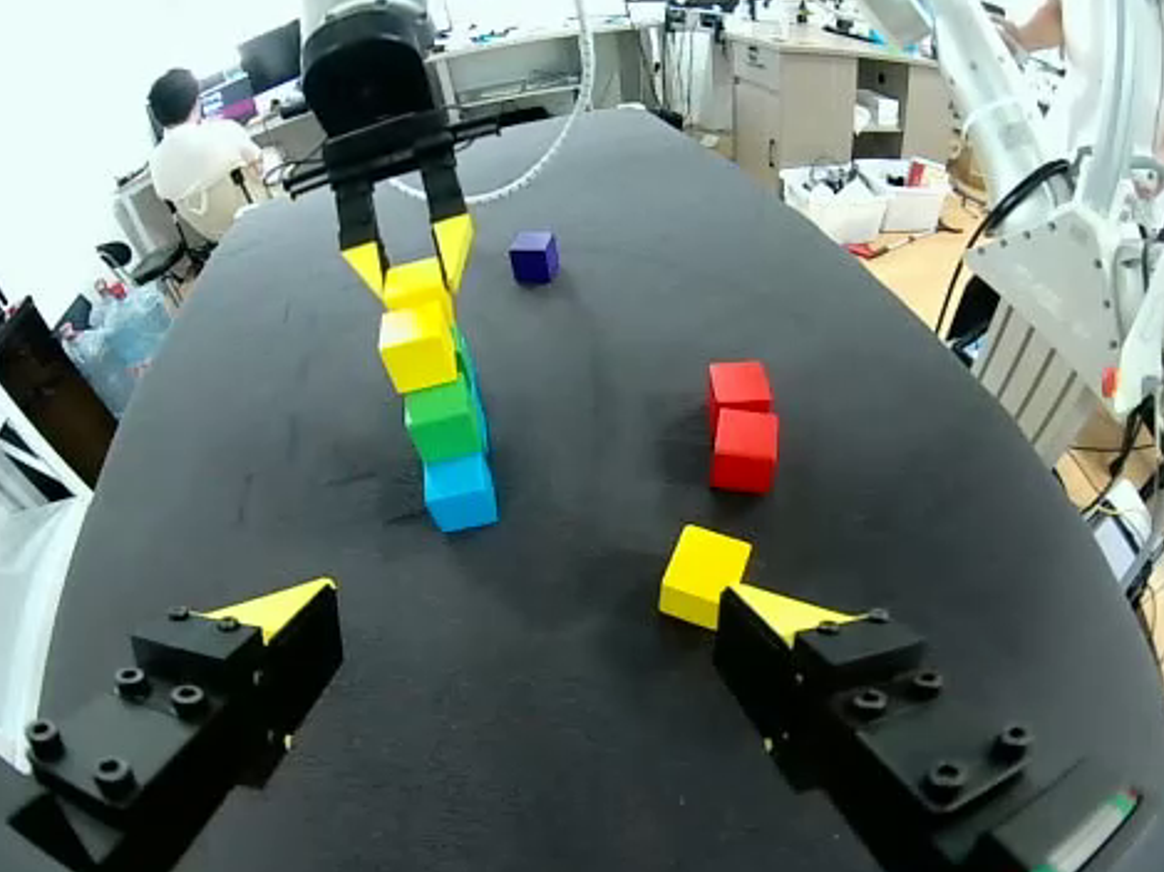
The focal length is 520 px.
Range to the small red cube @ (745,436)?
Somewhere near 23.9 cm.

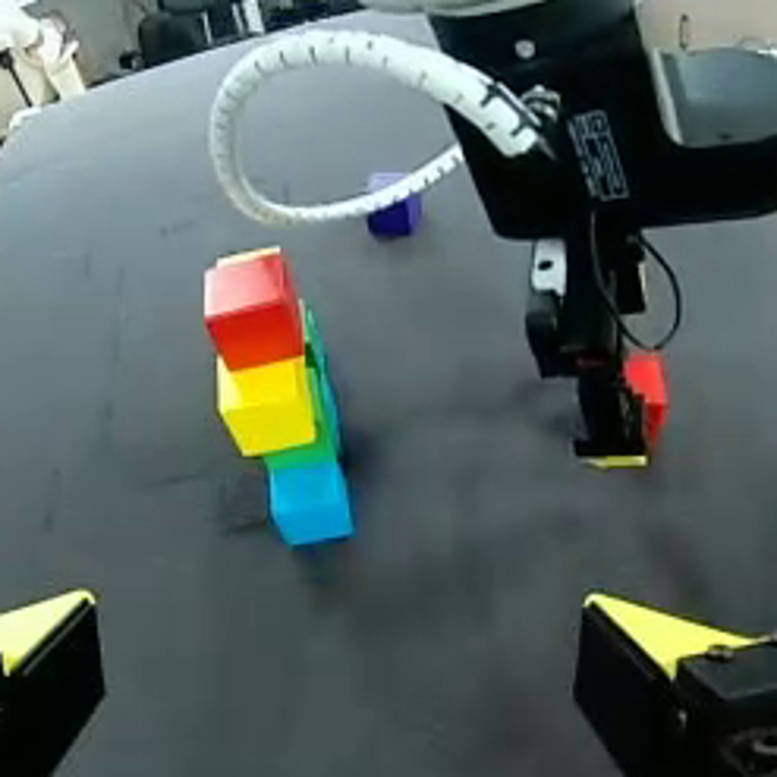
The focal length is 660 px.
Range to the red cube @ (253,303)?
Somewhere near 23.6 cm.

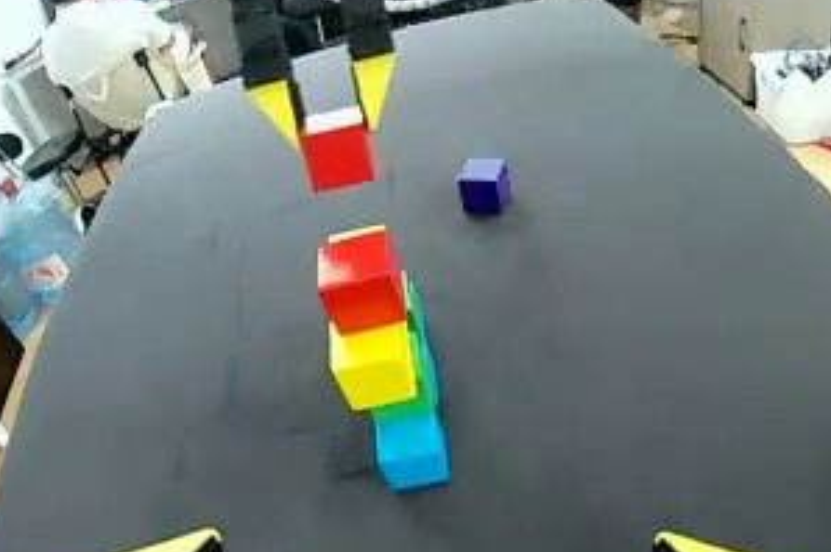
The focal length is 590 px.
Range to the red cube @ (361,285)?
Somewhere near 23.8 cm.

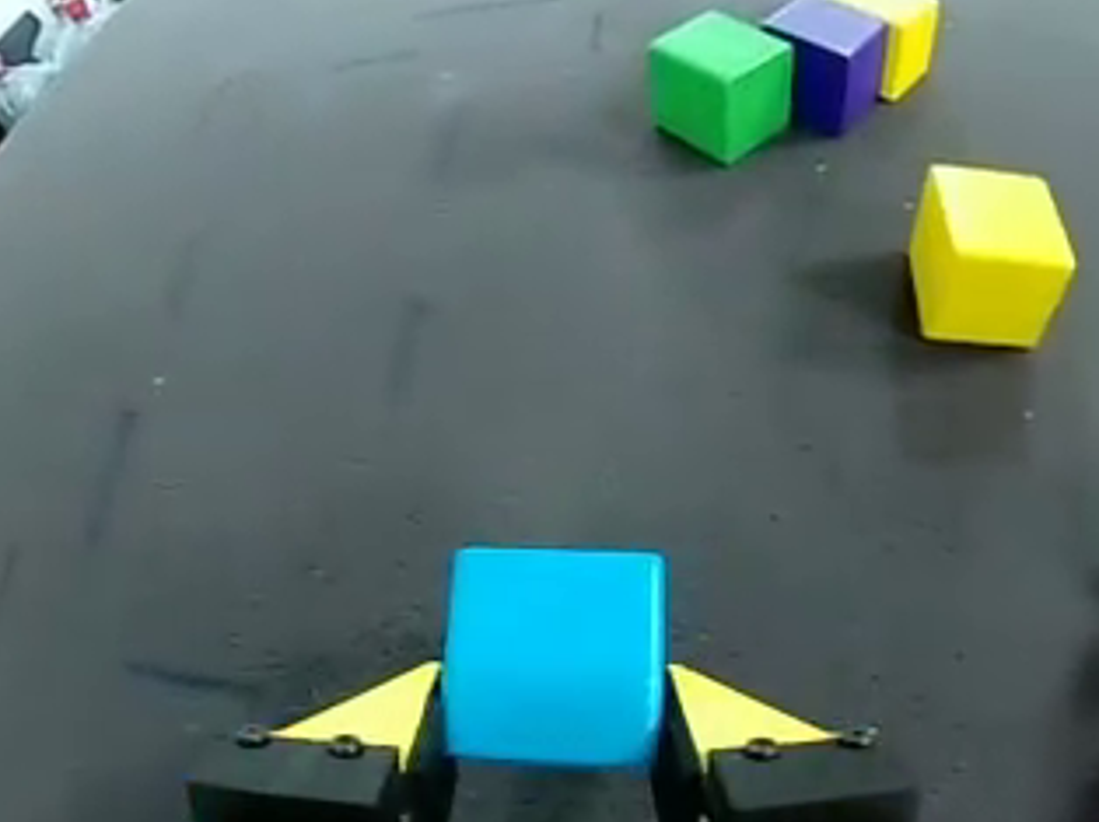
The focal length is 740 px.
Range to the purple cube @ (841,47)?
Somewhere near 18.0 cm.

